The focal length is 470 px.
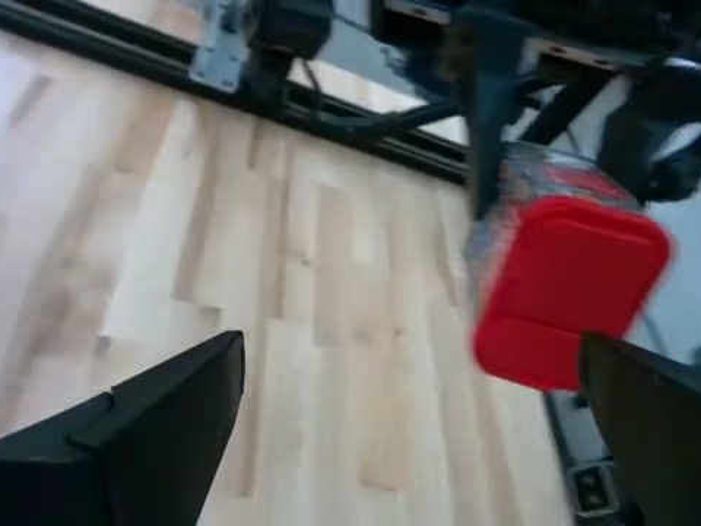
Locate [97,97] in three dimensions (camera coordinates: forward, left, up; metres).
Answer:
(0.512, 0.268, 0.176)

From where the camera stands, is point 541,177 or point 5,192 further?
point 5,192

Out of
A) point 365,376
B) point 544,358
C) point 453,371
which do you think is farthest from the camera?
point 453,371

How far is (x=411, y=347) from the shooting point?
491mm

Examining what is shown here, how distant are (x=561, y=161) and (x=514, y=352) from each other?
78mm

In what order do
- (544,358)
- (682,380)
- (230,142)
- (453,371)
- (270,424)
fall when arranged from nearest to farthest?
(682,380) → (544,358) → (270,424) → (453,371) → (230,142)

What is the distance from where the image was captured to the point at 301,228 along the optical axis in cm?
52.4

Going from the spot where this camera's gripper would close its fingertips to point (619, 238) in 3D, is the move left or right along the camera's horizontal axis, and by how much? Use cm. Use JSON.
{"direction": "right", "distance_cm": 6.2}

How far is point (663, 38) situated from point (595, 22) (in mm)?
29

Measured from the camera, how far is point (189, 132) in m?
0.54

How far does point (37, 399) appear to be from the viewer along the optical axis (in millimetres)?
334

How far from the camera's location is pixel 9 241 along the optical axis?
390 mm

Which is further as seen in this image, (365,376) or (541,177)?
(365,376)

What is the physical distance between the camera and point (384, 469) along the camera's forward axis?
404mm

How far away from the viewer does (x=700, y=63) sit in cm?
18.8

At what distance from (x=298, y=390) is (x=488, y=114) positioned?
0.30 m

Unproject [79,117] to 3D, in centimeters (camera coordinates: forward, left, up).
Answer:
(48.8, 27.3, 14.6)

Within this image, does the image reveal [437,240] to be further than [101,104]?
Yes

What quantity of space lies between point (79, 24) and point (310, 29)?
270 mm

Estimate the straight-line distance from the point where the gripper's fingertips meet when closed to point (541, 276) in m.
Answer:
0.06

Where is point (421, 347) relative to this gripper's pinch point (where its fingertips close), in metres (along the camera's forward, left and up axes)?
(0.388, -0.060, -0.069)

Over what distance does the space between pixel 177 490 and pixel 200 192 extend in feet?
1.48

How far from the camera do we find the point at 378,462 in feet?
1.33

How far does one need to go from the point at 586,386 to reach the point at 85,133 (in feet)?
1.69

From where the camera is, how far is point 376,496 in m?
0.39

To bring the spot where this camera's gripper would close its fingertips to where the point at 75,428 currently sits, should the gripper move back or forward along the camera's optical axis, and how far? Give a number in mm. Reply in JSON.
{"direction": "back", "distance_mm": 46}

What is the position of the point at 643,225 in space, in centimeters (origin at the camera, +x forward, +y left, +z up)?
(13.1, -8.4, 1.1)
